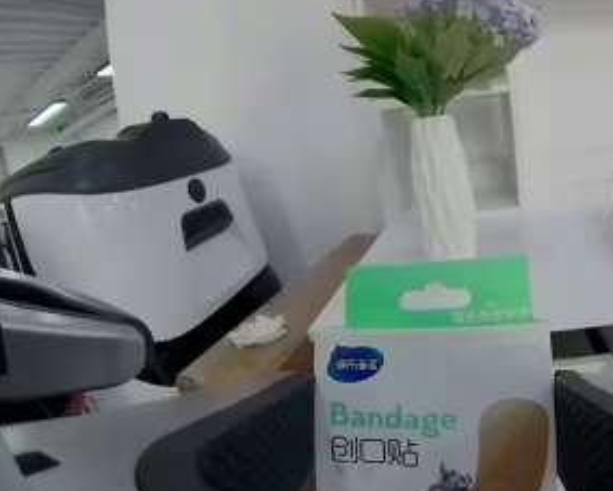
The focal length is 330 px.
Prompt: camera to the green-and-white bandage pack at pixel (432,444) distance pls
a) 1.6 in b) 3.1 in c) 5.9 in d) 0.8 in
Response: b)

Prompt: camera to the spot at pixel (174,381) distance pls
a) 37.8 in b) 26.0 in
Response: b)

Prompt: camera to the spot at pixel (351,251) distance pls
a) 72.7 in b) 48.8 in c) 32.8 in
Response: c)

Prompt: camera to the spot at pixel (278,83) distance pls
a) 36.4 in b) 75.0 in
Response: a)

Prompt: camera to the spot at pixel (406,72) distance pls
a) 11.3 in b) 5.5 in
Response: a)

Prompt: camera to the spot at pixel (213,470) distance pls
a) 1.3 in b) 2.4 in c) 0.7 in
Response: b)

